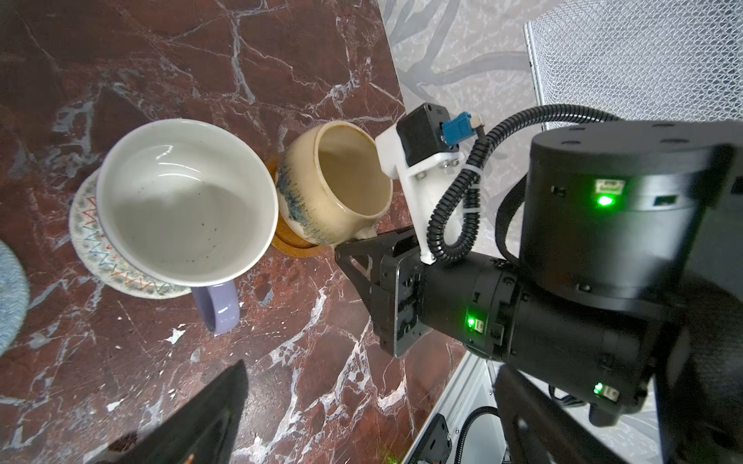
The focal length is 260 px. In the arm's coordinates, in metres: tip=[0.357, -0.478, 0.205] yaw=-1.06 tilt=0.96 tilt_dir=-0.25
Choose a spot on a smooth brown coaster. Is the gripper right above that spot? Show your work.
Smooth brown coaster: at (293, 245)
Spot straight below the gripper: (214, 323)
Gap right in the image: about 0.066 m
Gap up in the image: about 0.067 m
Image right, in the arm's axes = (cos(yaw), sin(yaw)) = (cos(-1.06), sin(-1.06)) = (0.489, -0.872)
Image up, in the arm's axes = (-sin(yaw), cos(yaw)) = (0.872, 0.489)
Move = gap right * image right + gap up * image up = 0.066 * (0.489, -0.872) + 0.067 * (0.872, 0.489) = (0.091, -0.025) m
New position = tip + move = (0.357, -0.478) + (0.091, -0.025) = (0.448, -0.503) m
Length of the move = sqrt(0.091^2 + (-0.025)^2) = 0.094 m
Lined up (within 0.02 m)? 0.094 >= 0.02, so no
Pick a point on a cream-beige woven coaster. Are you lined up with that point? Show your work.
Cream-beige woven coaster: at (92, 240)
Spot straight below the gripper: (214, 323)
Gap right in the image: about -0.080 m
Gap up in the image: about 0.060 m
Image right, in the arm's axes = (cos(yaw), sin(yaw)) = (cos(-1.06), sin(-1.06)) = (0.489, -0.872)
Image up, in the arm's axes = (-sin(yaw), cos(yaw)) = (0.872, 0.489)
Move = gap right * image right + gap up * image up = -0.080 * (0.489, -0.872) + 0.060 * (0.872, 0.489) = (0.013, 0.099) m
New position = tip + move = (0.357, -0.478) + (0.013, 0.099) = (0.370, -0.379) m
Length of the move = sqrt(0.013^2 + 0.099^2) = 0.100 m
Lined up (within 0.02 m)? 0.100 >= 0.02, so no
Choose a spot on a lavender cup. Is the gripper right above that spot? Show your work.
Lavender cup: at (185, 197)
Spot straight below the gripper: (214, 323)
Gap right in the image: about -0.032 m
Gap up in the image: about 0.097 m
Image right, in the arm's axes = (cos(yaw), sin(yaw)) = (cos(-1.06), sin(-1.06)) = (0.489, -0.872)
Image up, in the arm's axes = (-sin(yaw), cos(yaw)) = (0.872, 0.489)
Move = gap right * image right + gap up * image up = -0.032 * (0.489, -0.872) + 0.097 * (0.872, 0.489) = (0.069, 0.075) m
New position = tip + move = (0.357, -0.478) + (0.069, 0.075) = (0.426, -0.403) m
Length of the move = sqrt(0.069^2 + 0.075^2) = 0.102 m
Lined up (within 0.02 m)? 0.102 >= 0.02, so no
